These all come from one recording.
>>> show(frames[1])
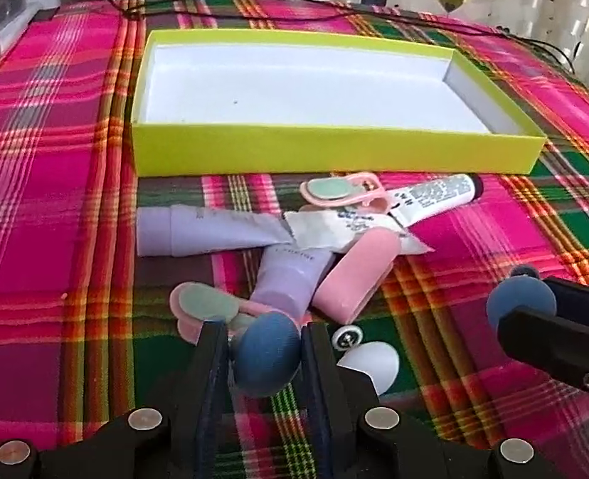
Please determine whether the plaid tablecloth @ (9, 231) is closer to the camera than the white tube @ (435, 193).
Yes

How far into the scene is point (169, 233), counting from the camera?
~188 mm

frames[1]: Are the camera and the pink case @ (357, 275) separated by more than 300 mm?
No

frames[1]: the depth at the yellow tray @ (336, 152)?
~254 mm

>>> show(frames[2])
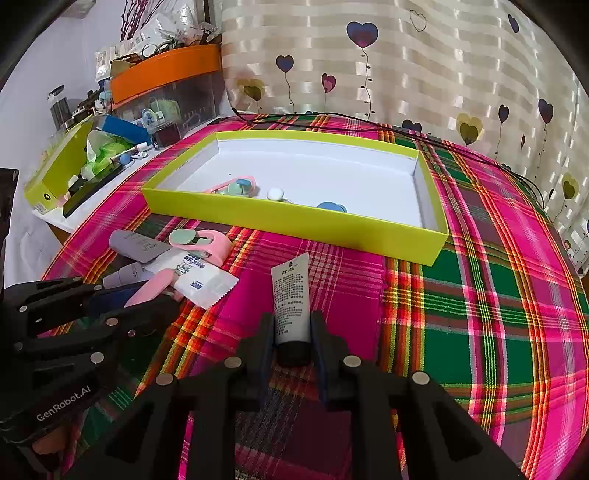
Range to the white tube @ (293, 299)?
~124 mm

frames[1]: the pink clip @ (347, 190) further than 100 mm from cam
Yes

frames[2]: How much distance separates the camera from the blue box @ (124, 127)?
~339 mm

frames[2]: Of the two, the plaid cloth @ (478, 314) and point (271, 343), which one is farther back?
The plaid cloth @ (478, 314)

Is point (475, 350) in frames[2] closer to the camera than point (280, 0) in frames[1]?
Yes

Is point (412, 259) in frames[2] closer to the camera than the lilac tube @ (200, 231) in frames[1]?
Yes

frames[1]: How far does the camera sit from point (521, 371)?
~182 mm

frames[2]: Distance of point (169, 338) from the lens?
~126 mm

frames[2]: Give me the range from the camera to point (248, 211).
~169 mm

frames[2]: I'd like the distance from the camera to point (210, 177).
~249 mm

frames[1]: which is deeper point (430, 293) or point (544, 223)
Point (544, 223)

